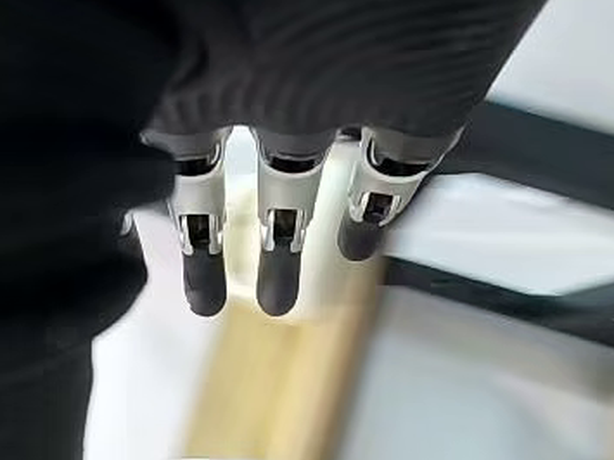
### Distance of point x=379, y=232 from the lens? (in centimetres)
approximately 16.3 centimetres

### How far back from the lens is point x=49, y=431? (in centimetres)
approximately 5.3 centimetres

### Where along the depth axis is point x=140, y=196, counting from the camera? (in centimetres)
approximately 5.5 centimetres

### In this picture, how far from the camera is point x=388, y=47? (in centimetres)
approximately 6.5 centimetres

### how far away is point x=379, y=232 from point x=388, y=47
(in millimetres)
approximately 101 millimetres

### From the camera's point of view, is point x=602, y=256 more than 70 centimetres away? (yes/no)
no

